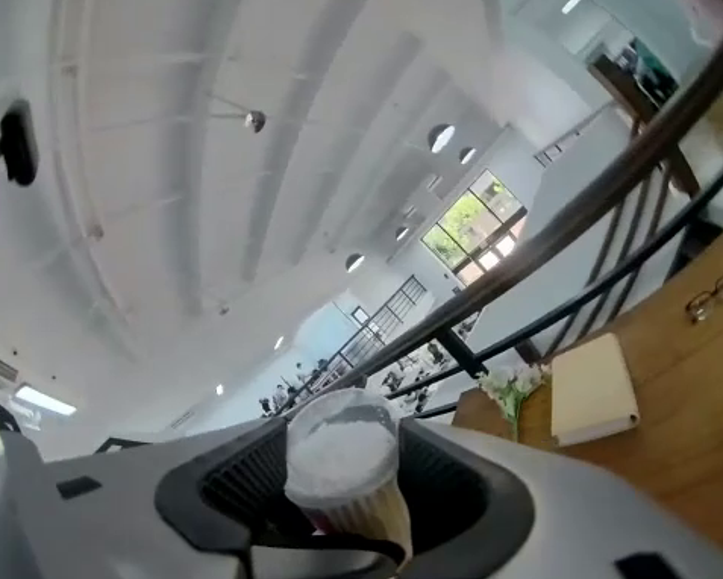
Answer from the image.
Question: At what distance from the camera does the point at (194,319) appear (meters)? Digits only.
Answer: 3.93

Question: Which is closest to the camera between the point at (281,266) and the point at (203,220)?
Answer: point at (203,220)

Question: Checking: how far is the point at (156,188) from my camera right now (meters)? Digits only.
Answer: 1.80

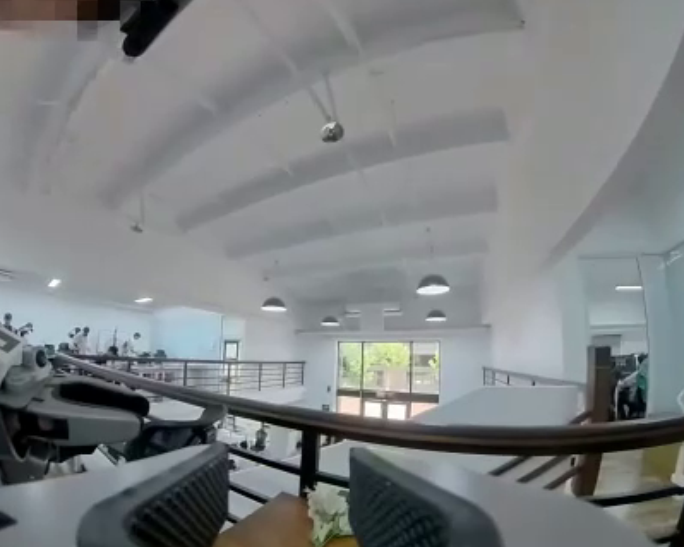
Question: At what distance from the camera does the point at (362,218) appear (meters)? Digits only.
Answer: 4.63

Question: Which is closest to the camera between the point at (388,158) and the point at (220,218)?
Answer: point at (388,158)

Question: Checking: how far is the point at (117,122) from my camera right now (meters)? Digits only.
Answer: 2.03

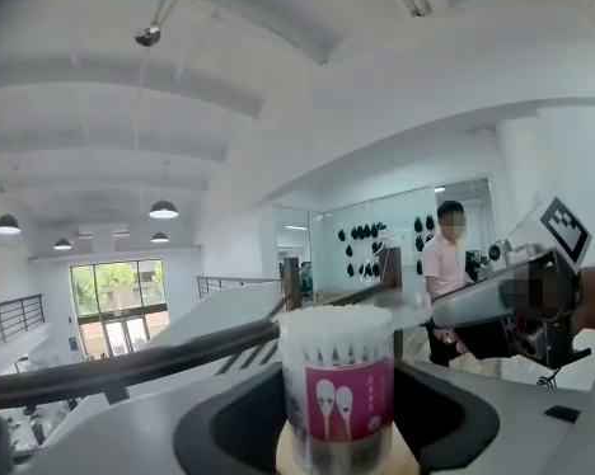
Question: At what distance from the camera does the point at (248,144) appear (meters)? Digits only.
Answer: 3.20

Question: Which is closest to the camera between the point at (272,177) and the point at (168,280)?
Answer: point at (272,177)

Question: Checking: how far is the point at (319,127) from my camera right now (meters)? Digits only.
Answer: 1.90

